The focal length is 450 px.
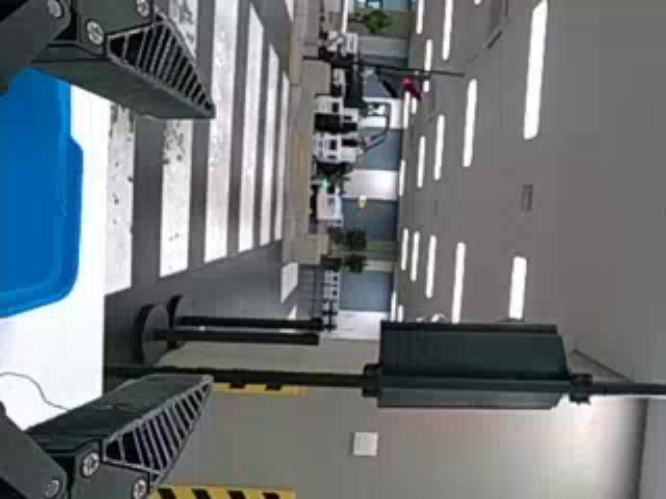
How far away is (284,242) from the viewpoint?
642.5 centimetres

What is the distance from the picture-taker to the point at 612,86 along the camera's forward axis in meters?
2.750

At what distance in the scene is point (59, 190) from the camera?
350 mm

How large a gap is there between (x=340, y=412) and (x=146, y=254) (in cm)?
124.3

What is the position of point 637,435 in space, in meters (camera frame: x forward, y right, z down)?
(2.263, 1.638, 1.005)

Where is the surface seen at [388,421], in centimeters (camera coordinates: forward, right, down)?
(230.7, 28.8, 88.6)

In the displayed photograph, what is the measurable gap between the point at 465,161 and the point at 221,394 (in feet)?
16.939

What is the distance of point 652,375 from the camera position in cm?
225.7

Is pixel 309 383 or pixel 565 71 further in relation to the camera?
pixel 565 71

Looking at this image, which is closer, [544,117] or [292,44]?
[544,117]

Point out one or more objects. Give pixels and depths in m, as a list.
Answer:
- dark panel (469, 364): 1.617 m

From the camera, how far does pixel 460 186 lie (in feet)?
21.609

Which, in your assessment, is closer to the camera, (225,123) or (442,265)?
(225,123)

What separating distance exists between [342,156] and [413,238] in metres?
2.632

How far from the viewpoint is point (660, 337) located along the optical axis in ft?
7.251

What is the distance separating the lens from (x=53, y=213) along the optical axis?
0.349 meters

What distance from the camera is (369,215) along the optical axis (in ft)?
35.503

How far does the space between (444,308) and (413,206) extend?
3463 mm
